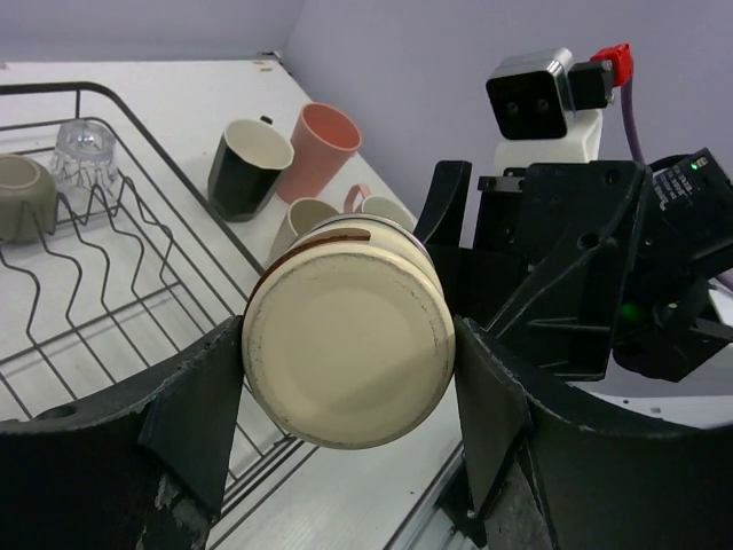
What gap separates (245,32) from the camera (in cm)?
79.4

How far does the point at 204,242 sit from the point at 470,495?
43.0 cm

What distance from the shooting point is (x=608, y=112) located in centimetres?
62.4

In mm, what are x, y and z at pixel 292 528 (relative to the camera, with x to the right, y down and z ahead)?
(-74, 230, 407)

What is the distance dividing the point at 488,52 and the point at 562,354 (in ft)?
2.024

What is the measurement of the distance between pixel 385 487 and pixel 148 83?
627 millimetres

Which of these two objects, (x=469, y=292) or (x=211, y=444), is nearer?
(x=211, y=444)

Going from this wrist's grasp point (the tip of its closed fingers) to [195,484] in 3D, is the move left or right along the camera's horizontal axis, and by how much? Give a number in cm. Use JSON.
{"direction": "left", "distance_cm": 3.4}

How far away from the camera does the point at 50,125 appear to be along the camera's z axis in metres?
0.510

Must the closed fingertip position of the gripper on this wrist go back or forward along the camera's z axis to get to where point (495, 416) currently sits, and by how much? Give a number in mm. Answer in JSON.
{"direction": "back", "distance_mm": 45}

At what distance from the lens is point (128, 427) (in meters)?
0.078

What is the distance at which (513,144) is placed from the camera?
0.259 meters

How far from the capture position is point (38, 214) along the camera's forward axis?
395mm

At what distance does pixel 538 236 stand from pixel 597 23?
531 mm

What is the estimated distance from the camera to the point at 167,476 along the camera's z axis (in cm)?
9.2

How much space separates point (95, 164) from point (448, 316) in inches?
16.40

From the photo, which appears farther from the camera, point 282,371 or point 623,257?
point 623,257

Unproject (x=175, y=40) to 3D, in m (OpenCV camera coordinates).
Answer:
(-0.316, -0.379, 0.704)

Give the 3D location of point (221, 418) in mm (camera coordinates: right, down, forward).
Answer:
(-42, 39, 124)

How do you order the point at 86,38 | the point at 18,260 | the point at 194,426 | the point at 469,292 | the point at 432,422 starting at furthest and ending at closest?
1. the point at 86,38
2. the point at 432,422
3. the point at 18,260
4. the point at 469,292
5. the point at 194,426

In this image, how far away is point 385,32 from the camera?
0.766 meters

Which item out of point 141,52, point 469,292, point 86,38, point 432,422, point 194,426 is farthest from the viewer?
point 141,52

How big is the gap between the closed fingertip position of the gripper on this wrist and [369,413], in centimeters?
2.1

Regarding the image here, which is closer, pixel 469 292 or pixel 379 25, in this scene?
pixel 469 292

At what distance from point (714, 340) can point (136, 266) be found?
0.505 metres

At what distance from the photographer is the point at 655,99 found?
0.583m

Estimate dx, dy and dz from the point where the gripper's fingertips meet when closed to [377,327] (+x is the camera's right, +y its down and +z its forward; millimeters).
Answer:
(9, -10, -17)
